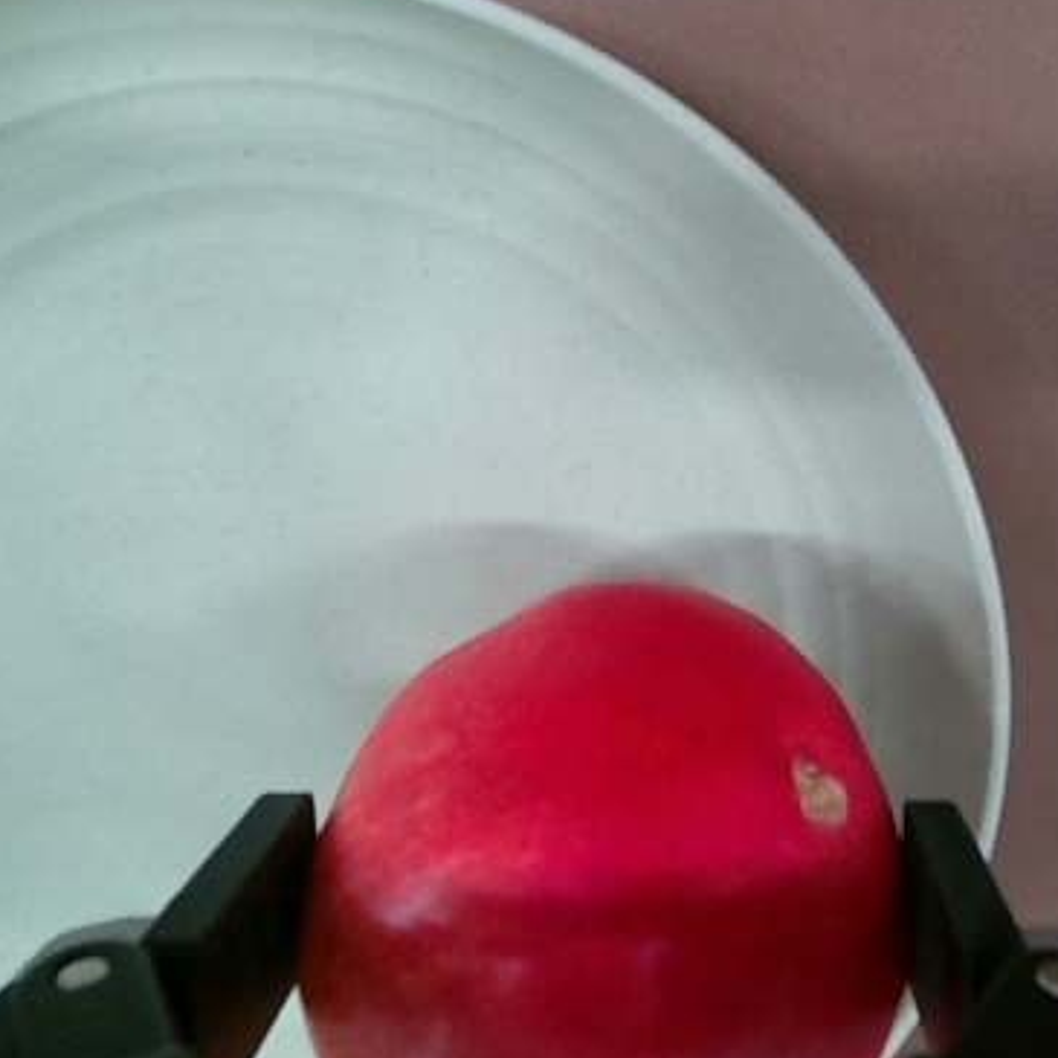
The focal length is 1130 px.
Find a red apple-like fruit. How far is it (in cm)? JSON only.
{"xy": [610, 888], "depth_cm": 11.5}
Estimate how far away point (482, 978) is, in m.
0.113
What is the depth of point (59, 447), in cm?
17.8
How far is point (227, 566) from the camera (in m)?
0.183
